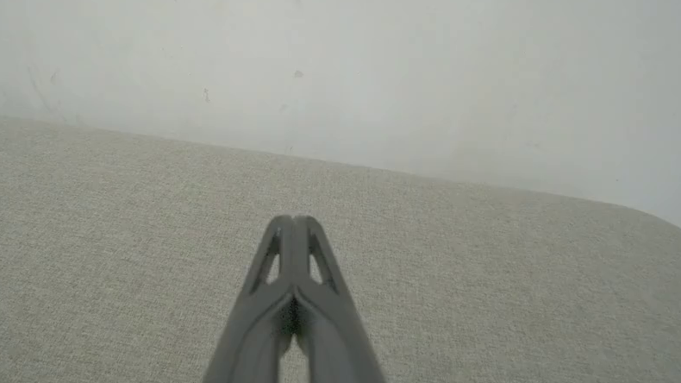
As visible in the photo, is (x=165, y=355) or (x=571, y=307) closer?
(x=165, y=355)

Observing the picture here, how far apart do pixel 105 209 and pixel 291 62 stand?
11.78 inches

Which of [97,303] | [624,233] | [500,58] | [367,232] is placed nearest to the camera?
[97,303]

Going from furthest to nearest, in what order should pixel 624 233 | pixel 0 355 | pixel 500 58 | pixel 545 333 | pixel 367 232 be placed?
pixel 500 58
pixel 624 233
pixel 367 232
pixel 545 333
pixel 0 355

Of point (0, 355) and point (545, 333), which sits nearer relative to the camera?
point (0, 355)

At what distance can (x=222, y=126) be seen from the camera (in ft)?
1.94

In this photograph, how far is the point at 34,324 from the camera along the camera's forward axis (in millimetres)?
226

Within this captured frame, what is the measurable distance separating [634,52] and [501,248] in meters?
0.30

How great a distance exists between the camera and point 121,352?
0.727ft

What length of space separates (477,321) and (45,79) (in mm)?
644

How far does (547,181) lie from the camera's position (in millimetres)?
579

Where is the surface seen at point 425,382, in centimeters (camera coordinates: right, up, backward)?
(4.8, -10.8, -23.9)

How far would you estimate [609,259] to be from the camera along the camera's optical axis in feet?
1.18

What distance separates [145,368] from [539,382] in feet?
0.73

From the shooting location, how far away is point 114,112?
596 millimetres

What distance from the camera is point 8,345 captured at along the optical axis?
0.21 metres

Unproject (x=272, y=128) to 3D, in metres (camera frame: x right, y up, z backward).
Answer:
(-0.094, 0.087, -0.583)

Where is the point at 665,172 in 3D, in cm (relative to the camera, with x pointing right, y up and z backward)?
(40.2, 2.4, -55.6)

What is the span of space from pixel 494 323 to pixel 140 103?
1.747ft

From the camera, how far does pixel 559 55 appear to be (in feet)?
1.62

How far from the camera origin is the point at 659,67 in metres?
0.49

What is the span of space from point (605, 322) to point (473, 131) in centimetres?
30.4

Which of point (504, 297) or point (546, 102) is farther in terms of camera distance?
point (546, 102)
